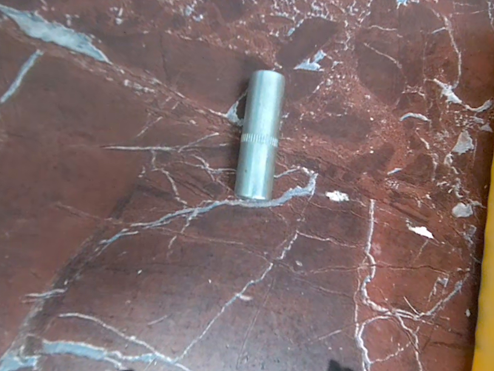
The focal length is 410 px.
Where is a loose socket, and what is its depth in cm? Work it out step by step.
Position in the image: (258, 135)
Endpoints: (252, 200), (266, 70)
Span in pixels = sqrt((266 - 252)**2 + (200 - 70)**2) = 131 px
Physical span ~ 4.8 cm
Distance from the camera = focal length * physical span / span in pixels = 410 * 4.8 / 131 = 15.0 cm
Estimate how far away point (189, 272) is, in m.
0.16
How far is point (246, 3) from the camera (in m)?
0.17
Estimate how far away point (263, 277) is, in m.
0.17
